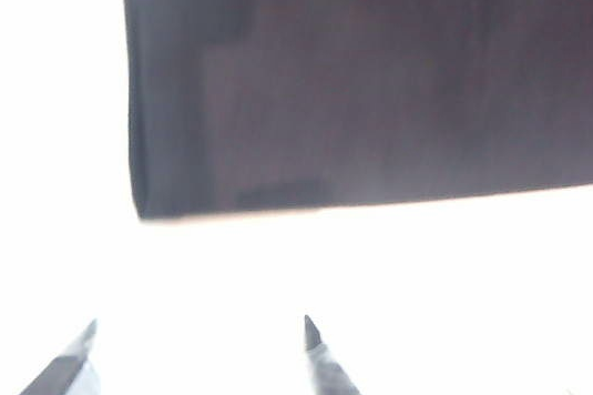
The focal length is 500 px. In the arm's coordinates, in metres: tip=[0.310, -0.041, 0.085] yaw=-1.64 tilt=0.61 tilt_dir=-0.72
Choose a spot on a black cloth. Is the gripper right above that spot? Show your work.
Black cloth: pixel (355, 32)
Where the gripper would land: (142, 250)
Error right in the image ≈ 0.067 m
Error up in the image ≈ 0.070 m
Image right, in the arm's axes = (cos(yaw), sin(yaw)) = (cos(-1.64), sin(-1.64)) = (-0.069, -0.998)
Image up, in the arm's axes = (-sin(yaw), cos(yaw)) = (0.998, -0.069)
Move = error right · image right + error up · image up = 0.067 · (-0.069, -0.998) + 0.070 · (0.998, -0.069) = (0.065, -0.072) m
New position = tip + move = (0.310, -0.041) + (0.065, -0.072) = (0.375, -0.113) m
Length of the move = √(0.065² + (-0.072)²) = 0.097 m
Lined up (within 0.02 m)? 0.097 ≥ 0.02, so no
